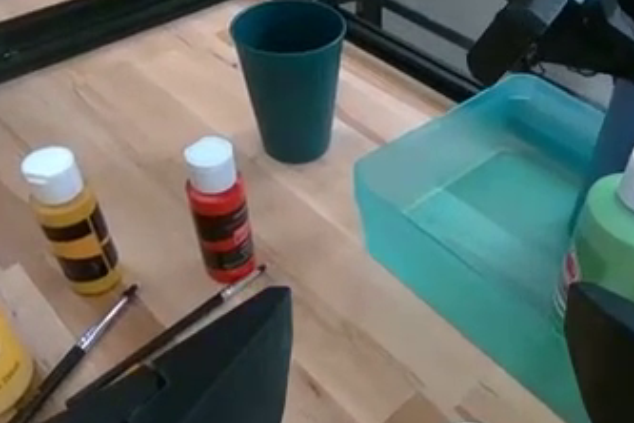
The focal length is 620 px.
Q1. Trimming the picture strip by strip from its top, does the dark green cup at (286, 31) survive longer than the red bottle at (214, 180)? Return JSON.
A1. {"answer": "no"}

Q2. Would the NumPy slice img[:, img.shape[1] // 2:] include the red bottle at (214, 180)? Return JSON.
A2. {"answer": "no"}

